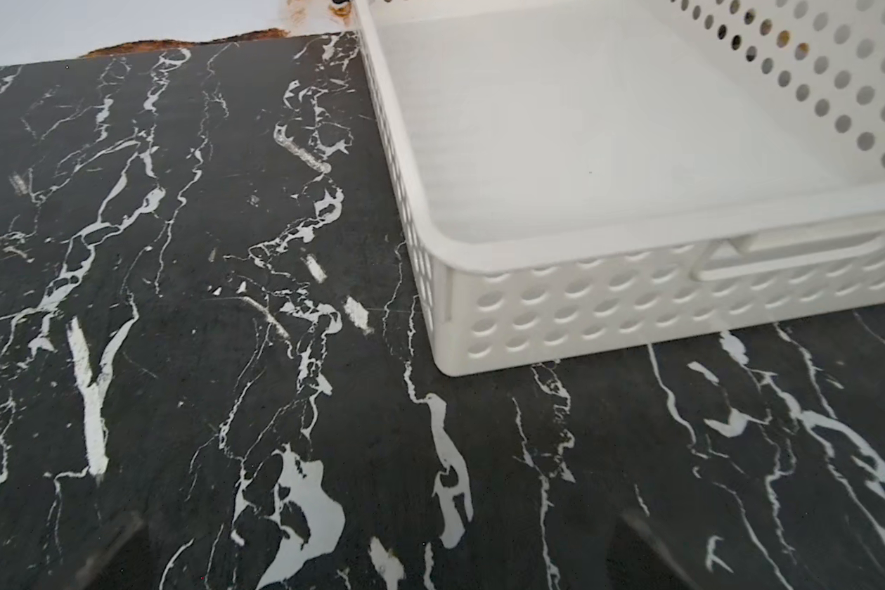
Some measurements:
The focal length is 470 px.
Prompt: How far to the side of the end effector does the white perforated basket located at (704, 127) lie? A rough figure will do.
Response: 19 centimetres to the right

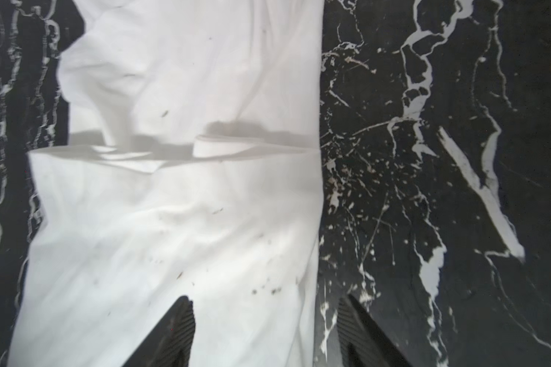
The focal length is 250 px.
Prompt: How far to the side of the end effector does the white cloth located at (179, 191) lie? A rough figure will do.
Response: 6 centimetres to the left

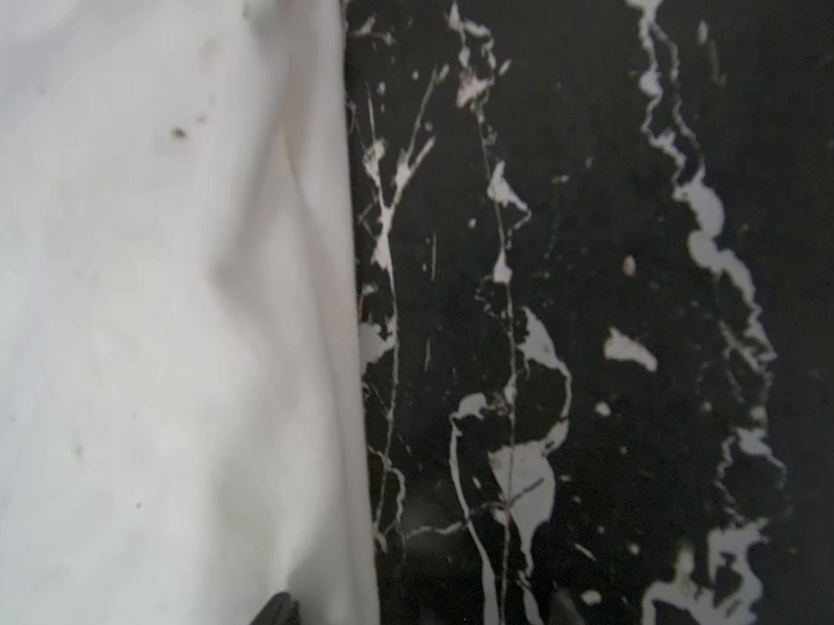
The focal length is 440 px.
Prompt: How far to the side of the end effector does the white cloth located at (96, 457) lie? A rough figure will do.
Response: 8 centimetres to the left

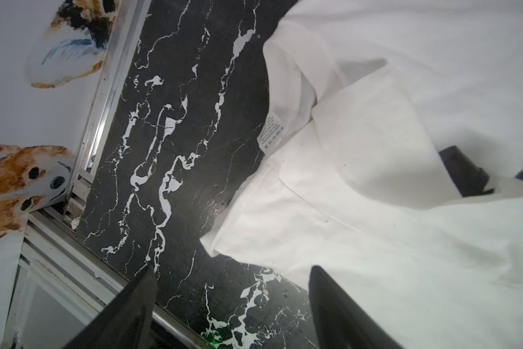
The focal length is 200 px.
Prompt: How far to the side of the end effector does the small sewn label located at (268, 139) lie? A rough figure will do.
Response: 3 centimetres to the right

